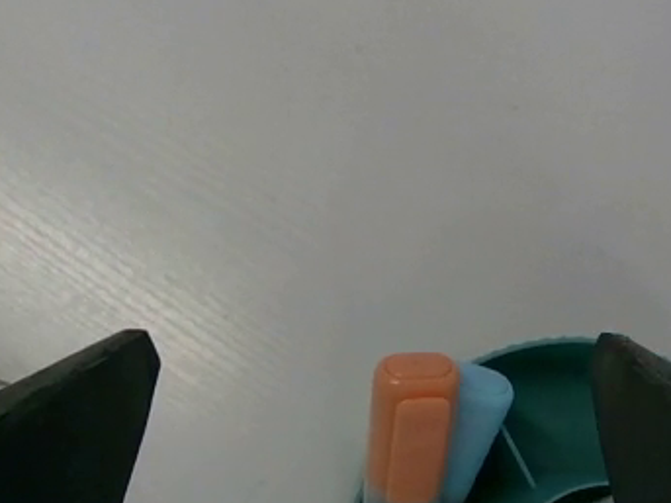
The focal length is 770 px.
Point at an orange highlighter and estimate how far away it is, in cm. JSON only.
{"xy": [413, 384], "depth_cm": 19.7}
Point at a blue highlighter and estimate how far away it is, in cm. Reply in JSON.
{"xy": [488, 394], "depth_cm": 21.7}
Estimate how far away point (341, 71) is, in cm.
36.2
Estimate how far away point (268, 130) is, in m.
0.353
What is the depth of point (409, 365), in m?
0.200
